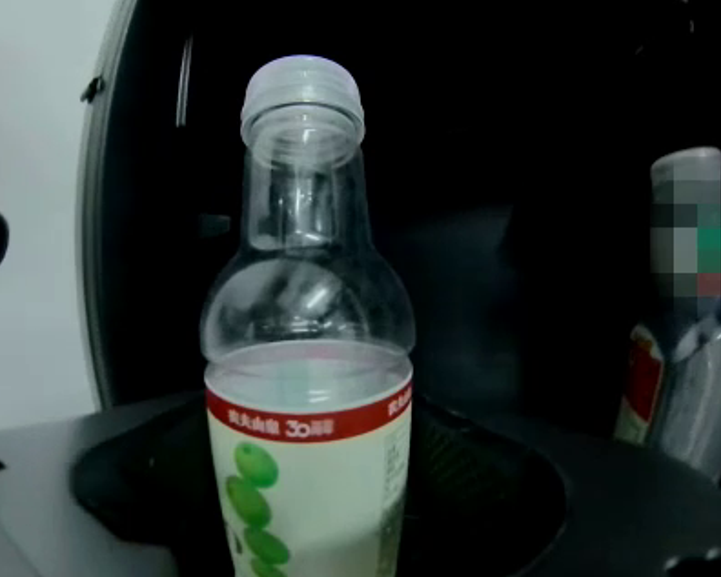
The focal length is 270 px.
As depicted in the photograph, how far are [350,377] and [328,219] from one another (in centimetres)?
4.2

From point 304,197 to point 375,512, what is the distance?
0.300 ft

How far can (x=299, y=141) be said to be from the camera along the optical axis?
0.07m

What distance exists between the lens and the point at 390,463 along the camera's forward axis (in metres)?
0.07

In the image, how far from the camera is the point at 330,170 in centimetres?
7.5

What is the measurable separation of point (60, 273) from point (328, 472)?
146 millimetres

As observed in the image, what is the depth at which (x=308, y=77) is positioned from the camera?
0.07m

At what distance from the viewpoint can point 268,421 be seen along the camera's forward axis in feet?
0.19

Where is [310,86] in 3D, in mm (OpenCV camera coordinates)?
(-14, -63, 72)

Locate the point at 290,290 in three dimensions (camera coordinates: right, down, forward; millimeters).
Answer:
(-18, 1, 69)

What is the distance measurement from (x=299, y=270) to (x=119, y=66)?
13.6 centimetres

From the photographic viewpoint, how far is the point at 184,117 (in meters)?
0.11

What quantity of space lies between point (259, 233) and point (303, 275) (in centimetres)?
1.9

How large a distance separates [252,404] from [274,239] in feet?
0.14

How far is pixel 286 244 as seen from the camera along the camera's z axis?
0.236 ft

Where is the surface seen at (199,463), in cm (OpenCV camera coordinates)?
(-4.7, 5.5, 6.8)

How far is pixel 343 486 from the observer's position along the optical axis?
63 mm

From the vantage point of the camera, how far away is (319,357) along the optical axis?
0.214 ft
